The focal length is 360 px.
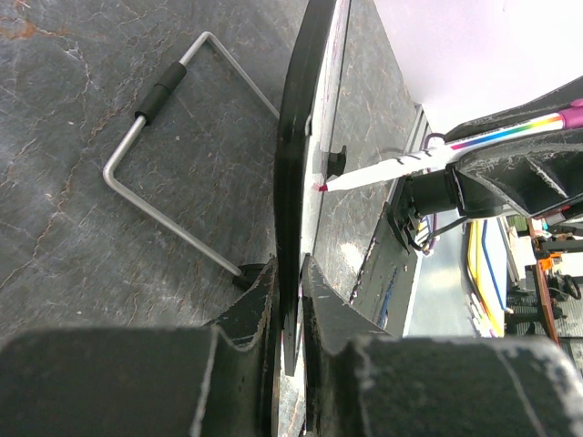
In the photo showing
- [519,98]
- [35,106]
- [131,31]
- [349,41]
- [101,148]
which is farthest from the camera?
[519,98]

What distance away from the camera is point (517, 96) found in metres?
0.68

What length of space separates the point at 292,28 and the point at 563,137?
291 mm

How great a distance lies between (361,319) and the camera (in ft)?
0.31

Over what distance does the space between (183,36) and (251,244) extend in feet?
0.50

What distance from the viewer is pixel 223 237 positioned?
0.788 feet

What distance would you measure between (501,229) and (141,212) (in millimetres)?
1148

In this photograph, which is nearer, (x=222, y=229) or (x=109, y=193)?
(x=109, y=193)

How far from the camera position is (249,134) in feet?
0.93

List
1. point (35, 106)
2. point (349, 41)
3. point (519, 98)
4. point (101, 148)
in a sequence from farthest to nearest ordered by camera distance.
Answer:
point (519, 98) > point (349, 41) > point (101, 148) > point (35, 106)

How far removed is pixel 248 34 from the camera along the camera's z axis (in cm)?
30.8

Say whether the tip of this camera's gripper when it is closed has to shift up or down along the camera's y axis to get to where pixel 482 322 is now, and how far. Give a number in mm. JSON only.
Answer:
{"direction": "down", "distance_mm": 212}

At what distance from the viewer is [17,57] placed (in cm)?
16.1

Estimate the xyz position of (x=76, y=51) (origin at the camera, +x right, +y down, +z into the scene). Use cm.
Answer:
(-11.5, -8.7, 18.3)

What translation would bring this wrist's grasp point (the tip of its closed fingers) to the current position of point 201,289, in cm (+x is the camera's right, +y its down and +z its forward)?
(-5.6, 2.3, 6.8)

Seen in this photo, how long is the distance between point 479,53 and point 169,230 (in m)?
0.69

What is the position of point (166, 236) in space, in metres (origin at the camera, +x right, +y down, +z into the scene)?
(-0.075, 0.010, 0.205)

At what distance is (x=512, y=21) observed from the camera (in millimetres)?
610

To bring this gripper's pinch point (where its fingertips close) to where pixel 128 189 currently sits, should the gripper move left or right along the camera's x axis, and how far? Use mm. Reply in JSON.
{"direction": "left", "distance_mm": 88}

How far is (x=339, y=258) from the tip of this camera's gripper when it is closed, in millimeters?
218

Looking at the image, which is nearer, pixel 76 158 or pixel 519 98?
pixel 76 158

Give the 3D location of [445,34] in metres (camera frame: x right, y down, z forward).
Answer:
(0.275, -0.343, 0.655)

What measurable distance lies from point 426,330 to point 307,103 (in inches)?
20.14

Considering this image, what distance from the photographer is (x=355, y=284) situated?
379 mm

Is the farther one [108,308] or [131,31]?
[131,31]

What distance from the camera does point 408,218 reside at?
51.2 cm

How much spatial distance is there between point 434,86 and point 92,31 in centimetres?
67.5
